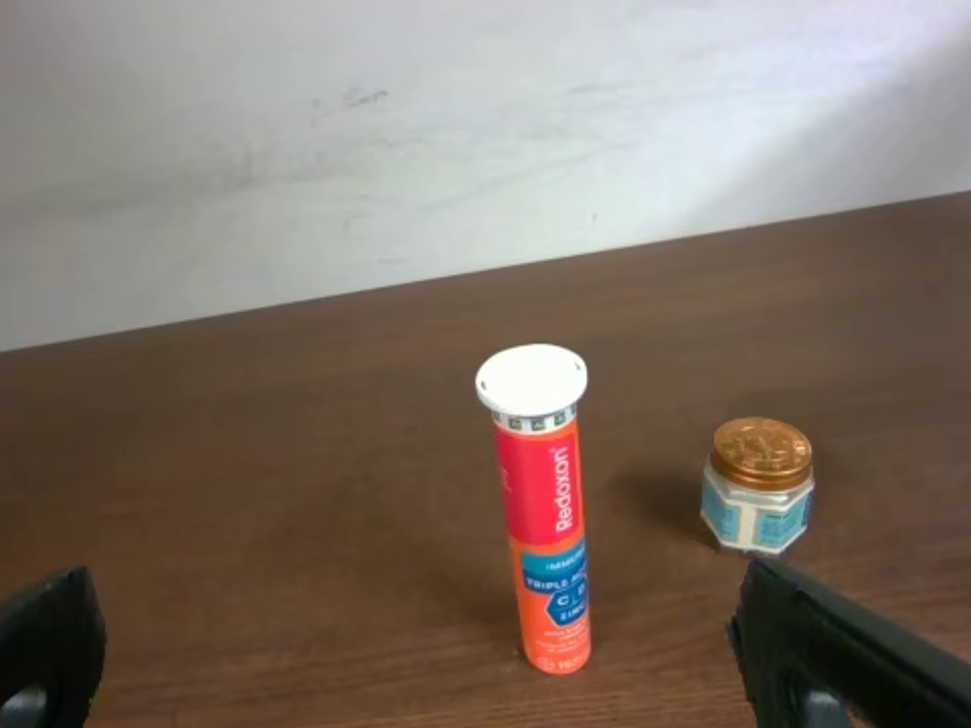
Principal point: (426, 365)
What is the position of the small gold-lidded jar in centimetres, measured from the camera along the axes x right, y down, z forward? 13.8, 4.6, 27.1
